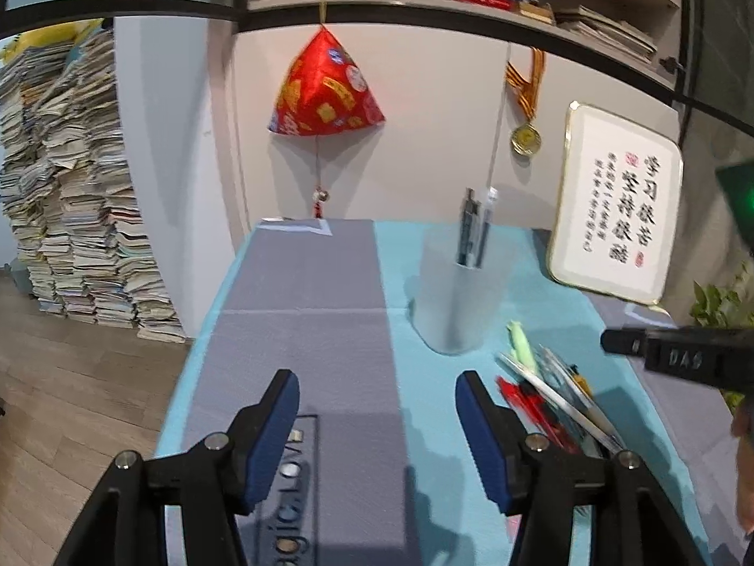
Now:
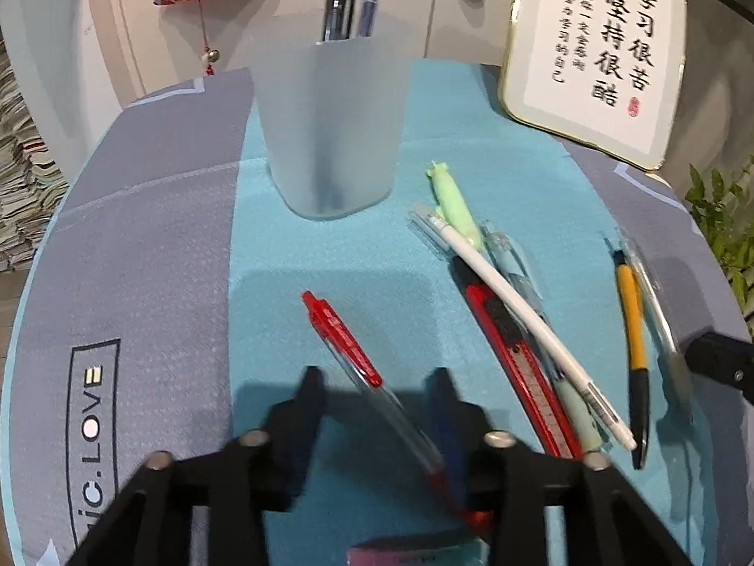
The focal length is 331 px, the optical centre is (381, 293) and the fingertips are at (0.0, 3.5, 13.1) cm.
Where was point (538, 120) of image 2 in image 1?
[572, 280]
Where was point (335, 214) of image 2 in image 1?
[455, 352]
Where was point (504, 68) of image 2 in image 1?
[551, 242]
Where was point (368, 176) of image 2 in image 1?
[478, 332]
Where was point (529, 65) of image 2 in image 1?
[568, 240]
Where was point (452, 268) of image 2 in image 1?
[522, 387]
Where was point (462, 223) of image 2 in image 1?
[527, 361]
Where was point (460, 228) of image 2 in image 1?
[526, 364]
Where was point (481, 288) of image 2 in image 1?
[536, 396]
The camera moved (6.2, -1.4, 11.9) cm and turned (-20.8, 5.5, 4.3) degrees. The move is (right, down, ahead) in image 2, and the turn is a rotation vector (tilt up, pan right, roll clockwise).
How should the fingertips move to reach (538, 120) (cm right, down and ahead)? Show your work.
Match in image 1: (572, 280)
Lens distortion: too large to triangulate
Depth ≈ 23.5 cm
Right of the camera ≈ 13.6 cm
Down from the camera ≈ -15.0 cm
From the fingertips = (right, down, depth) − fingertips = (13.6, -15.0, 23.5) − (0.0, 3.5, 13.1) = (13.6, -18.5, 10.4) cm
Between the fingers? no
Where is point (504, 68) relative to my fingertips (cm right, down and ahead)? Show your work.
Match in image 1: (551, 242)
Lens distortion: too large to triangulate
Depth ≈ 21.7 cm
Right of the camera ≈ 10.3 cm
Down from the camera ≈ -18.9 cm
From the fingertips = (right, down, depth) − fingertips = (10.3, -18.9, 21.7) − (0.0, 3.5, 13.1) = (10.3, -22.4, 8.6) cm
Between the fingers? no
